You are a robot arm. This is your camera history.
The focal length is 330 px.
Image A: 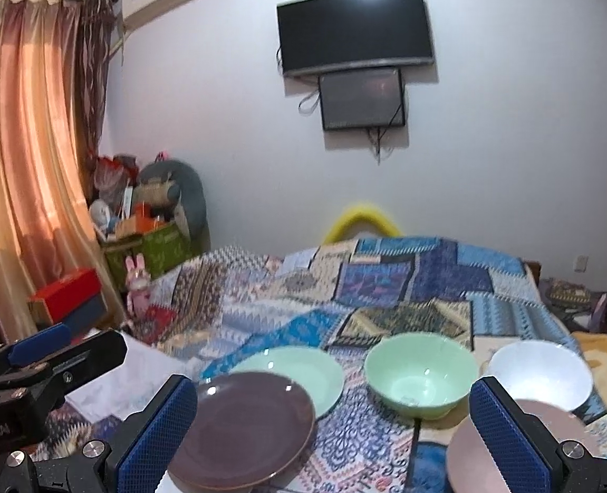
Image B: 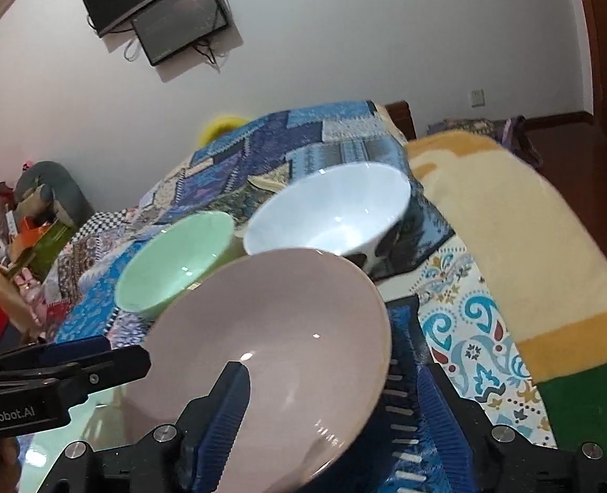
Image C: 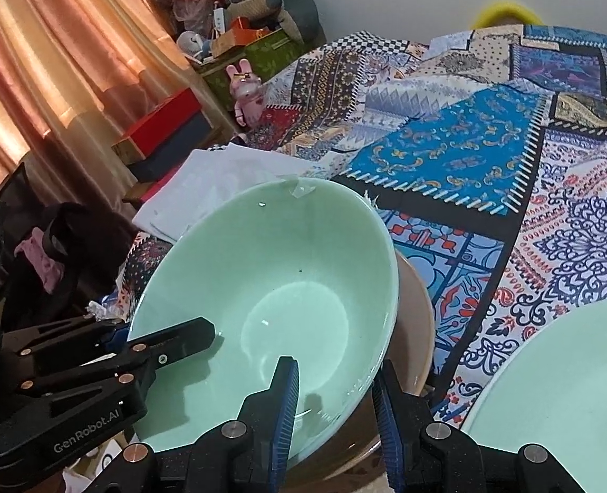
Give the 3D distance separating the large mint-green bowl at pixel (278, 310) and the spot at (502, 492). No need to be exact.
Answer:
13 cm
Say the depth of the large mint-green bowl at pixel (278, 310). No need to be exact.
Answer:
17 cm
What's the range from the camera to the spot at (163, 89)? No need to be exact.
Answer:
140 cm
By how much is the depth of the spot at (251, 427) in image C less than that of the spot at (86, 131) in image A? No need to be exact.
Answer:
161 cm
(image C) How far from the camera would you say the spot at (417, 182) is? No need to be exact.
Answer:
27 cm
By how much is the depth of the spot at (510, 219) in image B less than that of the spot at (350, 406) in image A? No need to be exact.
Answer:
17 cm
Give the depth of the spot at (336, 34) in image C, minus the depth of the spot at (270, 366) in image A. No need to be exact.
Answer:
93 cm
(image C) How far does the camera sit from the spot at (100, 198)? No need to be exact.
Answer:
131 cm
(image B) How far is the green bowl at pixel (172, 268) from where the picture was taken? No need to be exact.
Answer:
36 cm
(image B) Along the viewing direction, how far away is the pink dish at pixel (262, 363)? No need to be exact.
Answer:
20 cm
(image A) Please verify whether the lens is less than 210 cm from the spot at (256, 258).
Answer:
yes
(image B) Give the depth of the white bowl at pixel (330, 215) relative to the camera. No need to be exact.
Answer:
32 cm
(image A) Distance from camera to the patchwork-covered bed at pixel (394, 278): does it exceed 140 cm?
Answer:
no
